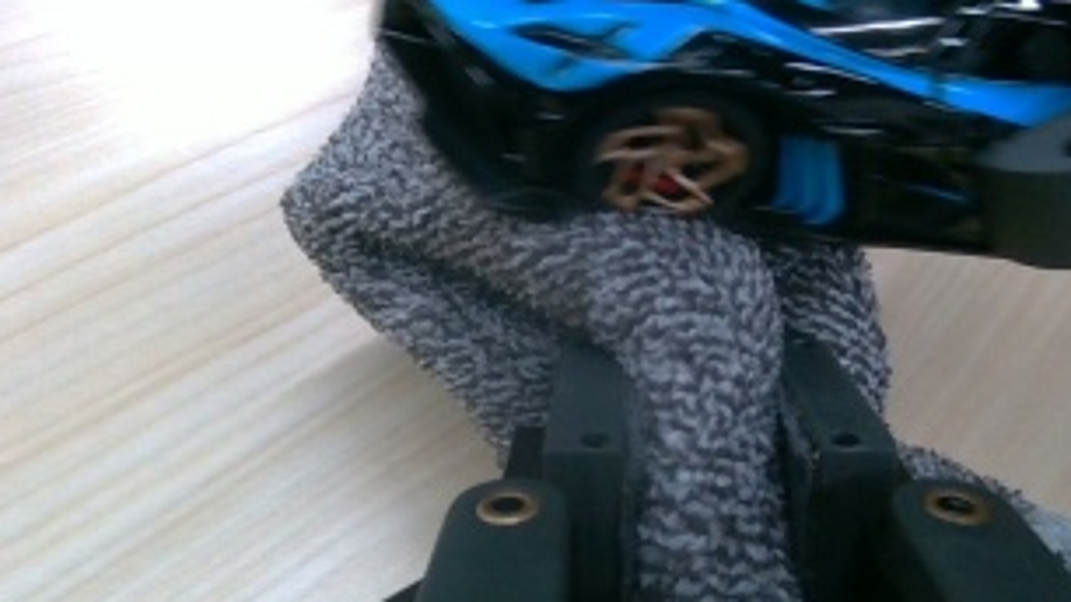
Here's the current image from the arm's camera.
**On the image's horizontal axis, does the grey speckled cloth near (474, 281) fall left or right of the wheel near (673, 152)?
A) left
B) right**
A

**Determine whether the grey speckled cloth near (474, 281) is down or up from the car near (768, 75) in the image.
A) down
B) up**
A

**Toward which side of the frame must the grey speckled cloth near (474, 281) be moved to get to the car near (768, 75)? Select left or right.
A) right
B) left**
A

